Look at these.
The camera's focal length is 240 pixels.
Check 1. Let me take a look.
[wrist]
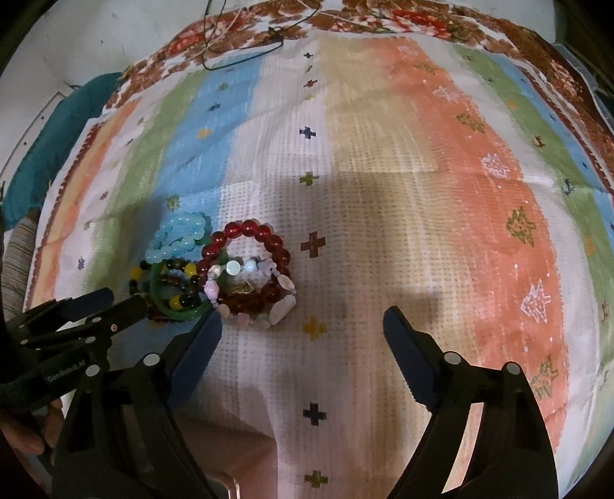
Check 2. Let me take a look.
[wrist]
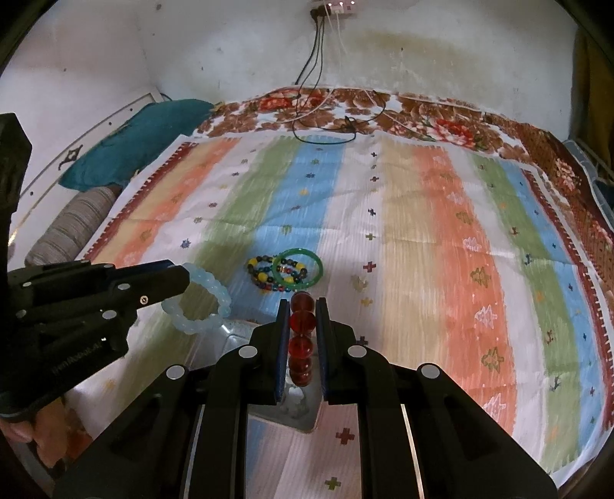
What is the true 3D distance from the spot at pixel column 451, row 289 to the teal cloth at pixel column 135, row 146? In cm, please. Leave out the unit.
96.8
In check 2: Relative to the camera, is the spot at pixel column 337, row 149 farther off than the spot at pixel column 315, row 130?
Nope.
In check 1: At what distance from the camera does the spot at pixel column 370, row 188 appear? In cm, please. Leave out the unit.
17.5
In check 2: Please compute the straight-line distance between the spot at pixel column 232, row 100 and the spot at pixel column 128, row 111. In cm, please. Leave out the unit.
53.7
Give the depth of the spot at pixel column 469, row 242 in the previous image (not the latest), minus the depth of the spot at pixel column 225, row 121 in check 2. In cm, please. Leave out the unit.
-64.2
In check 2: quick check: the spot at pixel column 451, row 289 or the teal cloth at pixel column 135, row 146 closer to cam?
spot at pixel column 451, row 289
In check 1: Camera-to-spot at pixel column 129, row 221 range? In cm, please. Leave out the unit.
22.1
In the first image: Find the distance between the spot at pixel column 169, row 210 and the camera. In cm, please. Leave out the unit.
21.0
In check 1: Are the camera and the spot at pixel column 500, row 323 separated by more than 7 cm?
Yep.
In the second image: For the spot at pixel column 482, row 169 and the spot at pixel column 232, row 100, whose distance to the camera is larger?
spot at pixel column 232, row 100
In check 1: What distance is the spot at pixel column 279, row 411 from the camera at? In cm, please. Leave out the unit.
12.7
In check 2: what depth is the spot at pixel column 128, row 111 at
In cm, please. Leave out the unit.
74.0
